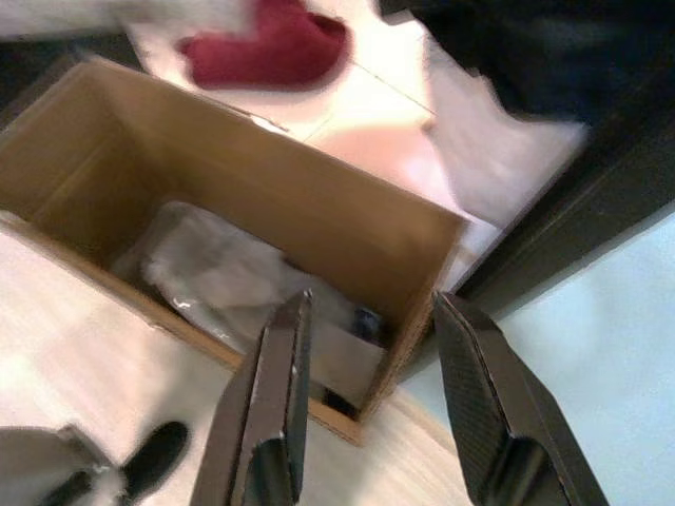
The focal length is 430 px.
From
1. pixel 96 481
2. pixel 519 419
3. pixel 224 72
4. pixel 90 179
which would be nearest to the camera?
pixel 519 419

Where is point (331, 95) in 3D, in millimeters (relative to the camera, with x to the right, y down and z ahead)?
(-14, -343, 964)

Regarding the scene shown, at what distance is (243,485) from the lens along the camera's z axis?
63 millimetres

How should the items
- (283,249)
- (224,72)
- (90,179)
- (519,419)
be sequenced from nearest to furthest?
(519,419) < (90,179) < (283,249) < (224,72)

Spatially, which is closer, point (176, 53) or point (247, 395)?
point (247, 395)

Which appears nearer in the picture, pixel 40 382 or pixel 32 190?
pixel 32 190

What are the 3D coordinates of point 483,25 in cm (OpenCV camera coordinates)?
(14.3, -21.8, 42.0)

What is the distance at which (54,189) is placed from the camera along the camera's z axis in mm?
471

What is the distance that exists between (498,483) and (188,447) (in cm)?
67.7

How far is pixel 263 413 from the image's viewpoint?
2.79 inches

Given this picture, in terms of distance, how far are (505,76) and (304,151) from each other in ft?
0.732

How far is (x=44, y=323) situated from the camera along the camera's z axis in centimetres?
73.3

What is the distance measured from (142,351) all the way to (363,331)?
1.231ft

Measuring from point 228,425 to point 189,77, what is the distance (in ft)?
3.333

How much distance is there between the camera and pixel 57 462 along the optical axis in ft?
1.181

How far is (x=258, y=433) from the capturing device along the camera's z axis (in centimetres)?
6.8

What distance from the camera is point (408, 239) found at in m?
0.417

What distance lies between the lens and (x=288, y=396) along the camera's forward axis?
7.4 cm

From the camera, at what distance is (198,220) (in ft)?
2.102

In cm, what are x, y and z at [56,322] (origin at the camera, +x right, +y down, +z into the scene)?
(-48.2, 12.6, 73.3)

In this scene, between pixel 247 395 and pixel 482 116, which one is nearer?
pixel 247 395

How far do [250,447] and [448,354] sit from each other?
1.93 inches

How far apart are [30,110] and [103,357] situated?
0.442 metres
